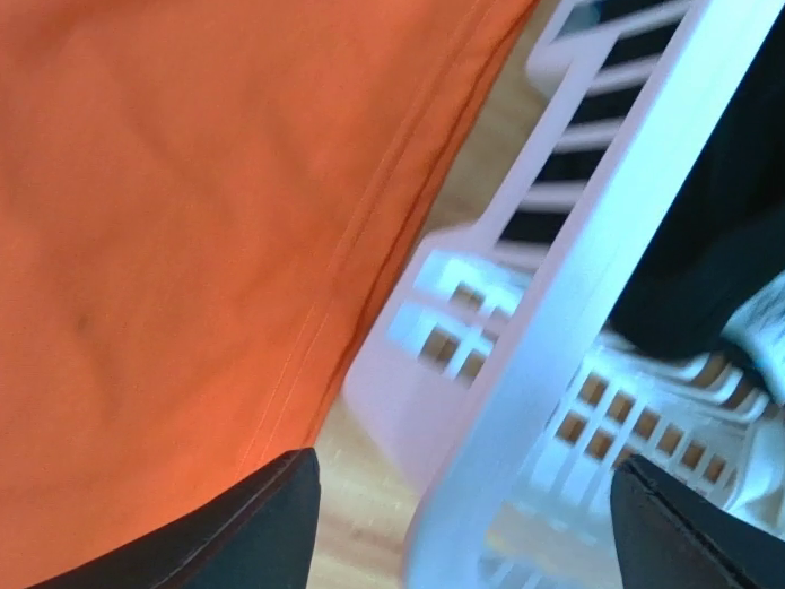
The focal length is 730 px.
How far does the arm still need to advance before the fingertips are even with the white basket seen at (x=506, y=400) (cm)? Digits only. 1.0
How far does the arm still need to advance before the fingertips are even with the orange t-shirt seen at (x=95, y=172) (cm)? Digits only. 12.0
Relative to the gripper, is the orange t-shirt seen at (x=95, y=172) on the left? Yes
